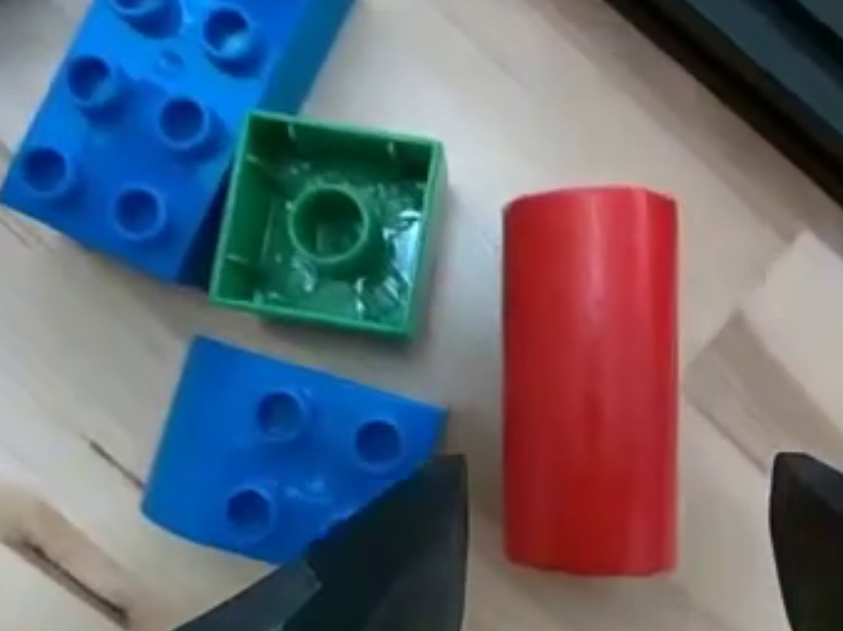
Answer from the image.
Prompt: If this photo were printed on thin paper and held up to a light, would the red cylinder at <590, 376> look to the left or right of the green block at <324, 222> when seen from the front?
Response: Right

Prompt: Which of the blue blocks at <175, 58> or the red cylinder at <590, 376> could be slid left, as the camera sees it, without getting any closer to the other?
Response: The blue blocks

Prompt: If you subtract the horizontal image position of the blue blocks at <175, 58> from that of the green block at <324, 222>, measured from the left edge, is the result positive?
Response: Yes

